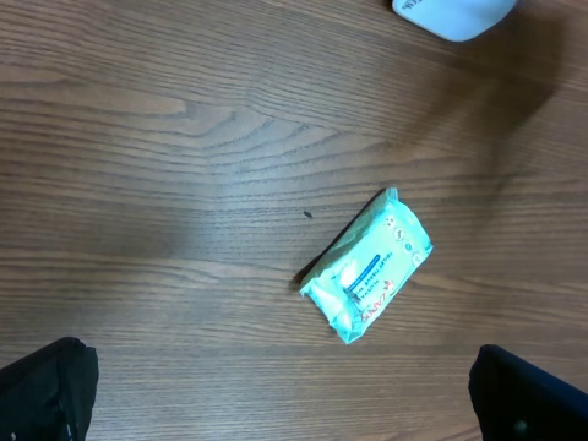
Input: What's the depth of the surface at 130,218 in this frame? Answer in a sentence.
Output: Measured from the camera, the surface at 130,218 is 29.5 cm away.
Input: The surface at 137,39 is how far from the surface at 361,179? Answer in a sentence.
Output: Taking depth into account, the surface at 361,179 and the surface at 137,39 are 21.3 cm apart.
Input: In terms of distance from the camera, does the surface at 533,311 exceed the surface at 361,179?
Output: yes
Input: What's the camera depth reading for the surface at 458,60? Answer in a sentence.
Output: The surface at 458,60 has a depth from the camera of 38.8 cm.
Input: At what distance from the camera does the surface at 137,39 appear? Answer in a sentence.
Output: From the viewpoint of this photo, the surface at 137,39 is 28.6 cm away.
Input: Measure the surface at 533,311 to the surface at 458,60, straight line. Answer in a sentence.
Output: The distance separating the surface at 533,311 and the surface at 458,60 is roughly 28.8 cm.
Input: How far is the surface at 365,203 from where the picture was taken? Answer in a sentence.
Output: The range from the camera to the surface at 365,203 is 36.5 cm.
